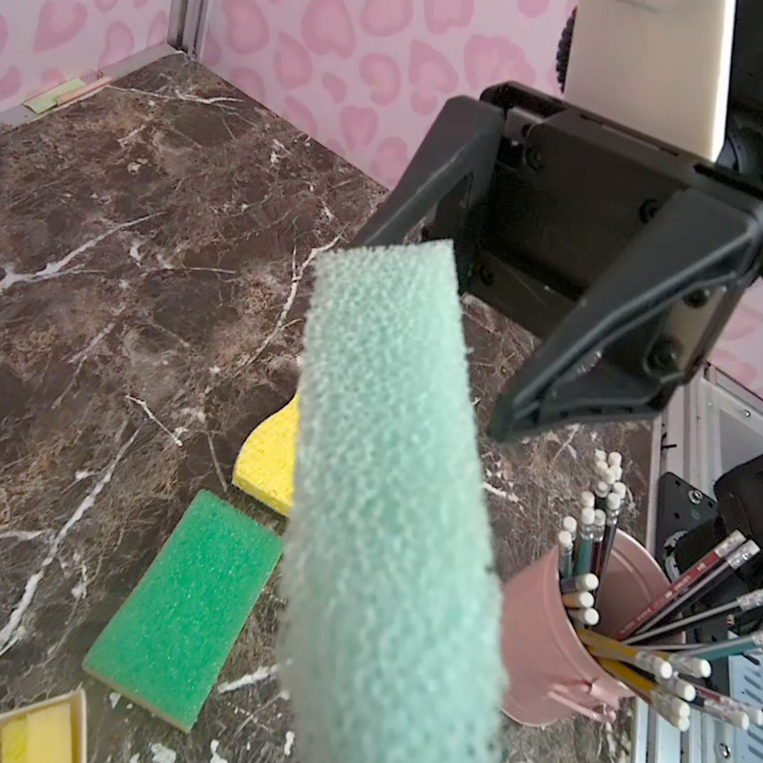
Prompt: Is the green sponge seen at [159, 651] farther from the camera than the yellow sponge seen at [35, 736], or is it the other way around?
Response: the green sponge

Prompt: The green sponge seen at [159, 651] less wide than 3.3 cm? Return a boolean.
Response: false

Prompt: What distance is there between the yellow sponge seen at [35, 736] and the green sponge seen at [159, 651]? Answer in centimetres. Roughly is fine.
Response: 13 cm

